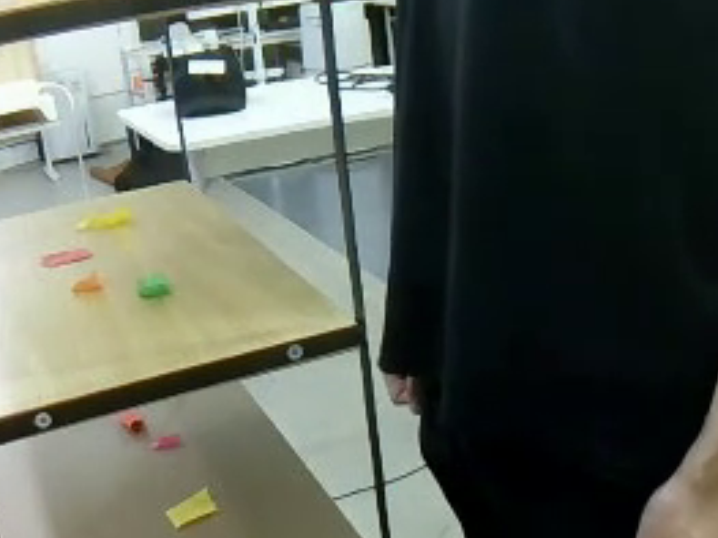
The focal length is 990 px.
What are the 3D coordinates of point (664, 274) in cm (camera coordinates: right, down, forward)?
(18.0, 0.1, 56.2)

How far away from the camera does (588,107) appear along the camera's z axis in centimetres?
55.3

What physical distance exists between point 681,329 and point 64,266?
40.8cm

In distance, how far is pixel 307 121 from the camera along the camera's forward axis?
2.053 meters

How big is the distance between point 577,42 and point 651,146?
0.238 ft

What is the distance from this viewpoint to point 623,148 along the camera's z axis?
549mm

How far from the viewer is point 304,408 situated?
2.691m

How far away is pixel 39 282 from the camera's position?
630mm

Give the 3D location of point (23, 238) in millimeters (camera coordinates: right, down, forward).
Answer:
(-264, -28, 745)

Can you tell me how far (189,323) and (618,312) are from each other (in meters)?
0.255

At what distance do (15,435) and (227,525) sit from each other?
216 mm

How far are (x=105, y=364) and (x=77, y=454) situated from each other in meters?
0.283

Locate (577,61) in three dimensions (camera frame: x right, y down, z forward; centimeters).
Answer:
(12.3, -12.1, 54.6)

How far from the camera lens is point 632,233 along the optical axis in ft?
1.848

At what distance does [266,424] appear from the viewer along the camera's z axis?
757 millimetres

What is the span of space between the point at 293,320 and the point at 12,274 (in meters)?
0.254

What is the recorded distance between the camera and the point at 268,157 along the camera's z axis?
6.816ft

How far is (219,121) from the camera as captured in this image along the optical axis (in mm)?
2144
